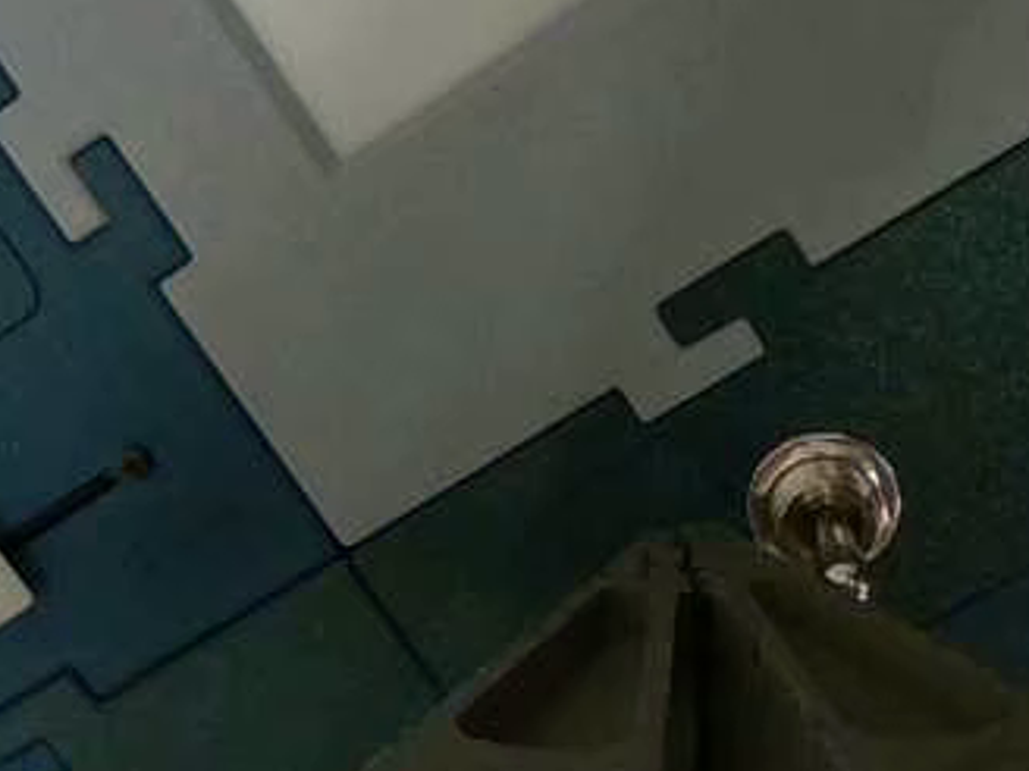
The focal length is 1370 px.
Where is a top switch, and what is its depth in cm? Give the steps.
Location: (826, 499)
Edges: (751, 477), (896, 535)
Apparent size = sqrt((896 - 751)**2 + (535 - 477)**2) = 156 px
True size ~ 1.8 cm
Depth = focal length * true size / apparent size = 1370 * 1.8 / 156 = 15.8 cm
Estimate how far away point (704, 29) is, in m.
0.141
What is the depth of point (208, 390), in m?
0.153
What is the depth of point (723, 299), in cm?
14.8
